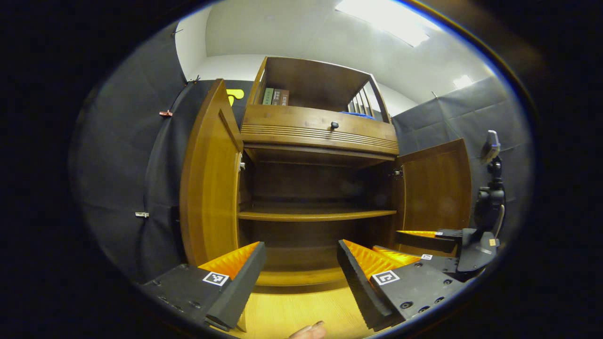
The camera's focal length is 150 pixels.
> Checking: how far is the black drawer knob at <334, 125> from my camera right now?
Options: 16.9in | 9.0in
16.9in
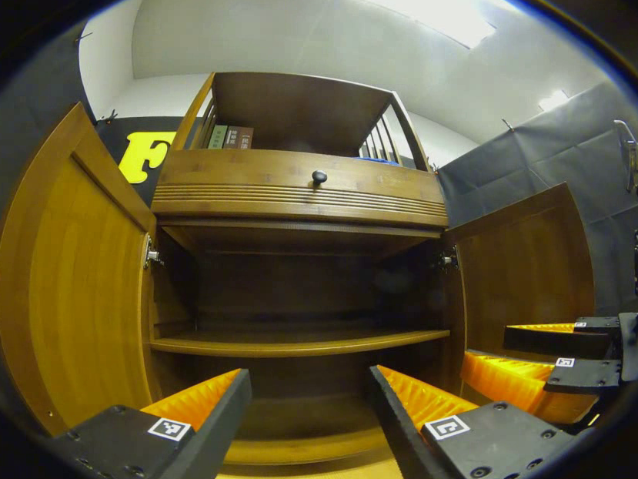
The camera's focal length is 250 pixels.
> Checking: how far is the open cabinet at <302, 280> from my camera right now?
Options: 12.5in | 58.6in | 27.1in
27.1in
